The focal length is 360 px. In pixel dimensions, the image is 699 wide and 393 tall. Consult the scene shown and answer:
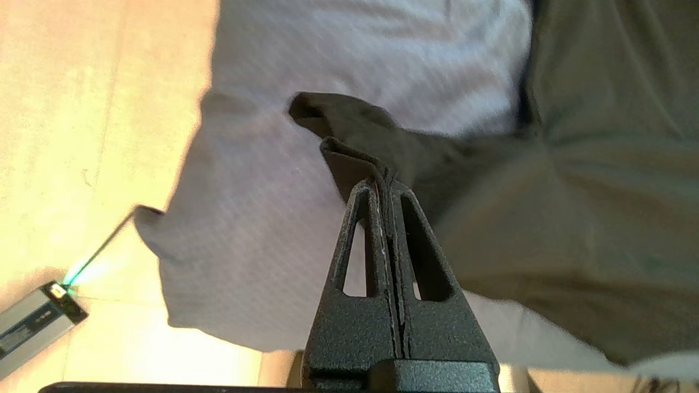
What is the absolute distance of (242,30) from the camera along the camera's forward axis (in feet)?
0.830

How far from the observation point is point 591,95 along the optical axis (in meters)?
0.298

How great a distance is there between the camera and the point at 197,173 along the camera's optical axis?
0.873 ft

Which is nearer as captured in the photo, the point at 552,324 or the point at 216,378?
the point at 552,324

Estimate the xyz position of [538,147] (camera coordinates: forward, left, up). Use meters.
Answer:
(0.280, -0.149, 0.043)

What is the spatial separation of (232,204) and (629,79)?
0.348 m

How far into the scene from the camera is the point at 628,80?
11.99 inches

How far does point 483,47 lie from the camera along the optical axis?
272 mm

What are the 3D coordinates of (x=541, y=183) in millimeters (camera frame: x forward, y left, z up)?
(283, -153, 15)

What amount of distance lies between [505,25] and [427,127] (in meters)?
0.103

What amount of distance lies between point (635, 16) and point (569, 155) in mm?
146

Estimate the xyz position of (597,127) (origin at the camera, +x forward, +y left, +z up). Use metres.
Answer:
(0.299, -0.209, 0.063)

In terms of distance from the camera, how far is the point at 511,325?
33.2 cm

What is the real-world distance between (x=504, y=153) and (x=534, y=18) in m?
0.117

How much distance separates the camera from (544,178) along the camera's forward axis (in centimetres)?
28.3

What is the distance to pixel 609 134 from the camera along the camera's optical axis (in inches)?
11.74

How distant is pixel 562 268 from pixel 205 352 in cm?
82.6

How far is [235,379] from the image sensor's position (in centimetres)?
86.0

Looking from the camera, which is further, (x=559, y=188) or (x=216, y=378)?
(x=216, y=378)

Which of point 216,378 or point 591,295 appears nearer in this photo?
point 591,295

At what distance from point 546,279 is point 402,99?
193 millimetres
